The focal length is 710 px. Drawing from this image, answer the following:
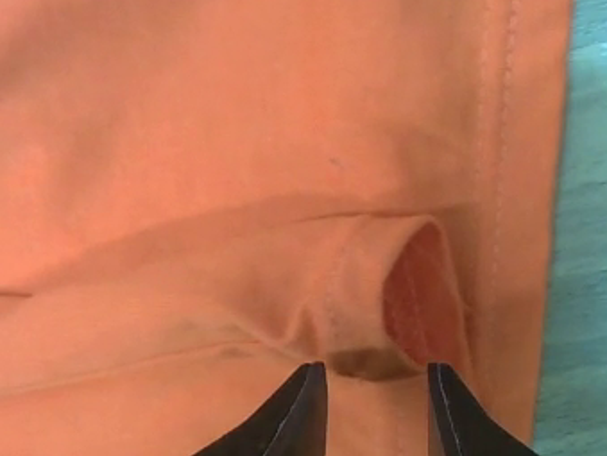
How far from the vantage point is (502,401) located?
0.544ft

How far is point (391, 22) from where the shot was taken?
0.164m

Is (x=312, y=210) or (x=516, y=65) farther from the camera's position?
(x=312, y=210)

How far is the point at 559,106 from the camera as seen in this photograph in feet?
0.502

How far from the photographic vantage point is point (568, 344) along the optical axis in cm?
15.9

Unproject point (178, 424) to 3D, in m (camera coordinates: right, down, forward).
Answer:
(-0.034, 0.055, 0.198)

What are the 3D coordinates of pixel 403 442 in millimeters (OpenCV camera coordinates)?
(26, 56, 177)

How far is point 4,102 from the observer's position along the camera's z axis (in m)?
0.201

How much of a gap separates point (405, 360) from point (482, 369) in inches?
0.81

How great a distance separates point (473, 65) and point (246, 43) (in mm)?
56

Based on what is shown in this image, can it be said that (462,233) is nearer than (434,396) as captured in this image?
No

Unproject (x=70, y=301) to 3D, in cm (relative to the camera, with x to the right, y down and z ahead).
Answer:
(-6.2, 2.0, 20.0)

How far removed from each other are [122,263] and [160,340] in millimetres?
23

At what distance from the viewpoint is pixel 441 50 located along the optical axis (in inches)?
6.32

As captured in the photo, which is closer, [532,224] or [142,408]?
[532,224]

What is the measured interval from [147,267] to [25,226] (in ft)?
0.127

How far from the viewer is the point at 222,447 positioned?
0.099 m

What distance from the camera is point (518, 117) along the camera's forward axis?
6.13 inches

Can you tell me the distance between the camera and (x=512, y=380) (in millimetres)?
164

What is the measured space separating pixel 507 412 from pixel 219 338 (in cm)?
7.6

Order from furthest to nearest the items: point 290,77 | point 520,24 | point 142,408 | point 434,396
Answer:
point 142,408
point 290,77
point 520,24
point 434,396

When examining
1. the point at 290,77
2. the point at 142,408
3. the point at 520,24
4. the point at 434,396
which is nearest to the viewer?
the point at 434,396

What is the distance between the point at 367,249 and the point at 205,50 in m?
0.065
